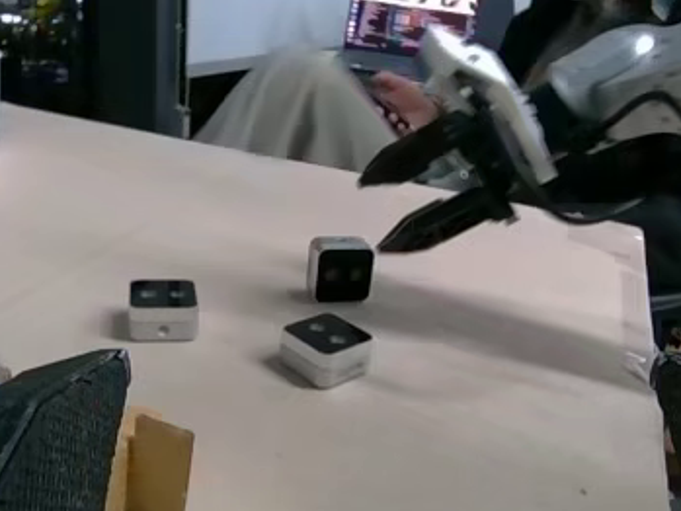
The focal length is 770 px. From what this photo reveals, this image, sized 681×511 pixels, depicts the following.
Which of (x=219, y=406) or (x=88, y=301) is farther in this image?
(x=88, y=301)

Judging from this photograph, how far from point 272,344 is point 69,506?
37.6cm

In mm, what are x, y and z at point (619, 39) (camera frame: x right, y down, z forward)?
(150, -116, 430)

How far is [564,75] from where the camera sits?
1.423ft

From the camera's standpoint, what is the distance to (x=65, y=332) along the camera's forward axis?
441 millimetres

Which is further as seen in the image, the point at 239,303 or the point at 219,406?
the point at 239,303

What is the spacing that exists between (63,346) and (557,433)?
0.273m

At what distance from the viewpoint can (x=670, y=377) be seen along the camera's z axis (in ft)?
0.342

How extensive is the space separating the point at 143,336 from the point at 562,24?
86.1 centimetres

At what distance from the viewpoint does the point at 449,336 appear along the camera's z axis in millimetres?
488

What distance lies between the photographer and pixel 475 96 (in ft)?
1.362

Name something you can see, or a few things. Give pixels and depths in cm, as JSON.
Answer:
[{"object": "laptop", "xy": [416, 10], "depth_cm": 172.1}]

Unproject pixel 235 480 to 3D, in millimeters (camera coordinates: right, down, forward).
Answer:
(-47, 101, 337)

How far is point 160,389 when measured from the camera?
398mm

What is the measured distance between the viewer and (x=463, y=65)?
405mm

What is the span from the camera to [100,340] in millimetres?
438

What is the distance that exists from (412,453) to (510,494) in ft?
0.163

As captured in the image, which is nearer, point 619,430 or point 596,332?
point 619,430
